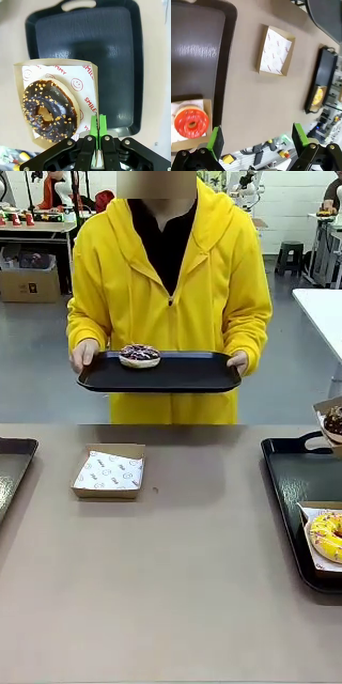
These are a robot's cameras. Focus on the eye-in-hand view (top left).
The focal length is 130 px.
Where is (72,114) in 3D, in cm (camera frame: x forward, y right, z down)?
(13.7, -1.4, 3.1)

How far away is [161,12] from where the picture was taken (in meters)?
0.262

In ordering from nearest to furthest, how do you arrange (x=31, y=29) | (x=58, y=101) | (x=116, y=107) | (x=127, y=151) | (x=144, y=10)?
(x=127, y=151), (x=58, y=101), (x=144, y=10), (x=31, y=29), (x=116, y=107)

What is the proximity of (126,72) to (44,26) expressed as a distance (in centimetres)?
25.0

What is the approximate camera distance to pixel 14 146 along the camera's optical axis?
497mm

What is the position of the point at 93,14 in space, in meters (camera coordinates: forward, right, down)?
(0.286, 0.018, -0.177)

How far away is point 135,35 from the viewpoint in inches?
11.17

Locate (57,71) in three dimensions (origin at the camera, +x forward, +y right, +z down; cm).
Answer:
(14.7, -3.3, -1.6)

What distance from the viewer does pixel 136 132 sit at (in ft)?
1.183

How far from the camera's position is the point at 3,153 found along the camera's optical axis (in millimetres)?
706

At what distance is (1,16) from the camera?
1.008 ft

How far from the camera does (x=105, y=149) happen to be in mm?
89

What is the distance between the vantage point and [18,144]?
1.596 ft

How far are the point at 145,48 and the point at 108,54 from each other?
99mm

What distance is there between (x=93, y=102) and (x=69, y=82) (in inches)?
1.34

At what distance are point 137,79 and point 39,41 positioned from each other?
0.283 metres

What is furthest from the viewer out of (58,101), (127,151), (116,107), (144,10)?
(116,107)

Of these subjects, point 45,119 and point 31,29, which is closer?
point 45,119

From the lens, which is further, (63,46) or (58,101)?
(63,46)

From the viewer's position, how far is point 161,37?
0.286 meters

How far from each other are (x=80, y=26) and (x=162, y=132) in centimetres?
167.5

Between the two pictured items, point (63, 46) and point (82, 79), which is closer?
point (82, 79)

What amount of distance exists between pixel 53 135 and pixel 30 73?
0.285ft
